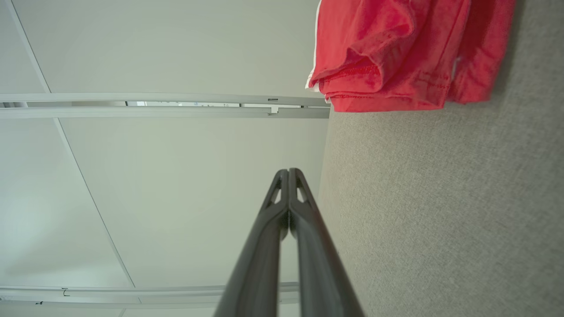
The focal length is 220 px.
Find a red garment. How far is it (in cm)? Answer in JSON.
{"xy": [390, 44], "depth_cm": 12.4}
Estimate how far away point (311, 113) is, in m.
0.792
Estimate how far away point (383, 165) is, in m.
0.244
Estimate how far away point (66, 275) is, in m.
0.973
